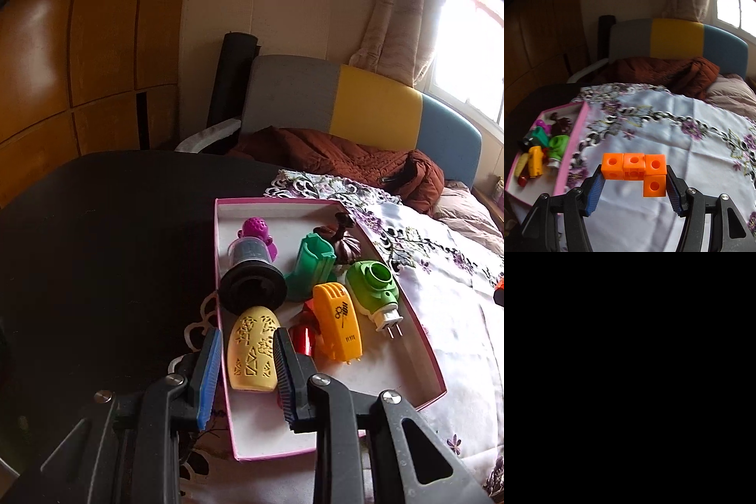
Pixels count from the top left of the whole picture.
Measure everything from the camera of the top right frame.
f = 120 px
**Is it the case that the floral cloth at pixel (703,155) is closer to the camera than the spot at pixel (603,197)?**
No

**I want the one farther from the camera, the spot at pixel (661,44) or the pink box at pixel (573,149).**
The spot at pixel (661,44)

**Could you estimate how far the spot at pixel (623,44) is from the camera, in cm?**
81.4 centimeters

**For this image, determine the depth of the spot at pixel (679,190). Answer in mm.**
72 millimeters

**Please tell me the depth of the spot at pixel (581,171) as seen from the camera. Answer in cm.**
21.0 centimeters

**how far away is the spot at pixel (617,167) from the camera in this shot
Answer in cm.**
10.0 centimeters

